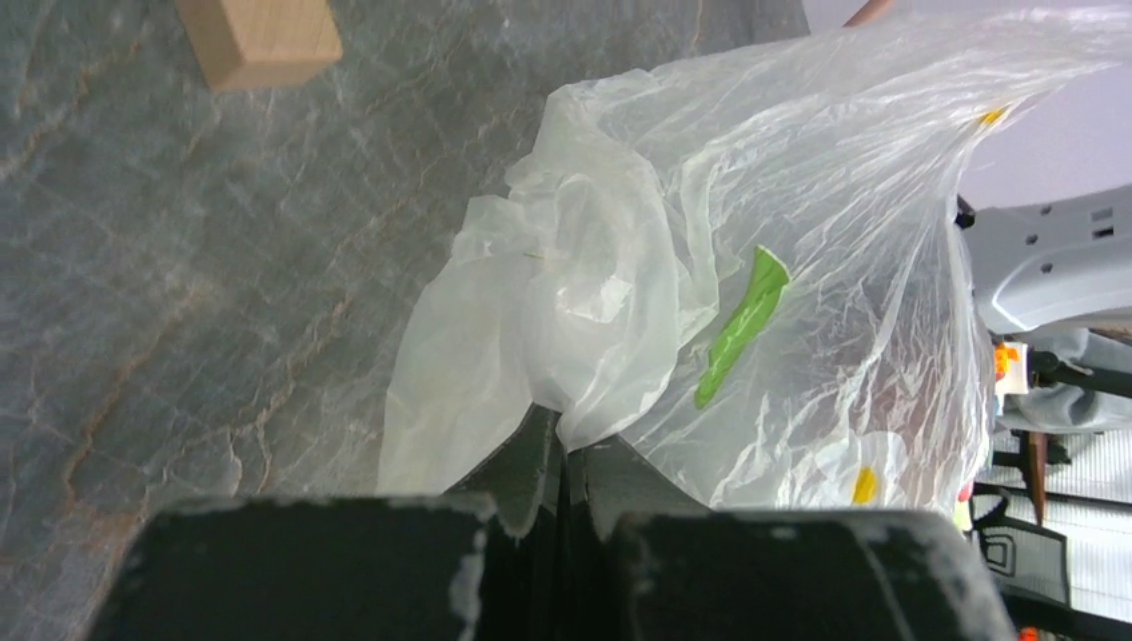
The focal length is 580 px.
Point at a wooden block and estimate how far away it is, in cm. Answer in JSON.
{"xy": [264, 40], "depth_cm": 15.6}
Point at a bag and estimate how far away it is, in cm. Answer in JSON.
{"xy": [814, 120], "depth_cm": 18.9}
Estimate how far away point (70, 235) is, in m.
0.148
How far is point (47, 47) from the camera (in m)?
0.145
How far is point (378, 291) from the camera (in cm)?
21.2
